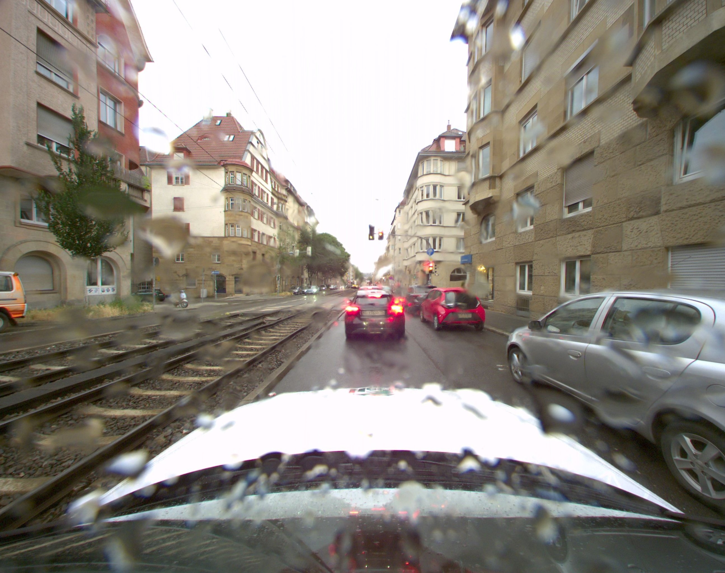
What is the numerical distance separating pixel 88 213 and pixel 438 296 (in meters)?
14.7

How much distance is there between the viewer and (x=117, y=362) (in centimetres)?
567

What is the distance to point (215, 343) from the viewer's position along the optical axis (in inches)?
271

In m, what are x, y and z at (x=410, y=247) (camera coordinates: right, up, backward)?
(7.13, 6.14, -44.80)

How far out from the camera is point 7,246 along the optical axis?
39.8ft

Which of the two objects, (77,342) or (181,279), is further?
(181,279)

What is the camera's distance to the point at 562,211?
9628mm

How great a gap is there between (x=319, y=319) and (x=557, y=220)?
33.9ft

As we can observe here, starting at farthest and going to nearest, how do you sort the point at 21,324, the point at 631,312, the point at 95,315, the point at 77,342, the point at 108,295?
the point at 108,295 → the point at 95,315 → the point at 21,324 → the point at 77,342 → the point at 631,312

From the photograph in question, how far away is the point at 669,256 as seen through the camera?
20.5ft

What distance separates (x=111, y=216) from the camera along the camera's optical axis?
1321 centimetres

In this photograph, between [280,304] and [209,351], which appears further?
[280,304]

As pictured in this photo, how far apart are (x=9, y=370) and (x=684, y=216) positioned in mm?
13950

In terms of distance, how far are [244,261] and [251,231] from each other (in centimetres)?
465

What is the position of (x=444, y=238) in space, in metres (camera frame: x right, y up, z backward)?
(9.70, 5.73, -34.27)

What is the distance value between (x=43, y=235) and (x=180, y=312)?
23.0ft

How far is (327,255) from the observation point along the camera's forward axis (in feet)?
192

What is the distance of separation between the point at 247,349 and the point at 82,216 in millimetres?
10668

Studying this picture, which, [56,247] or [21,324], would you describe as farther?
[56,247]

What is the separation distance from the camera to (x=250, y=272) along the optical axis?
37060 mm

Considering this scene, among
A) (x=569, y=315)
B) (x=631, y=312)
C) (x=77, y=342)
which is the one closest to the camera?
(x=631, y=312)

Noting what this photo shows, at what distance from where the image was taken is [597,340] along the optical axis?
282 cm

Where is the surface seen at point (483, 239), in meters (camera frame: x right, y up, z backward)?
(7.07, 2.76, -16.55)
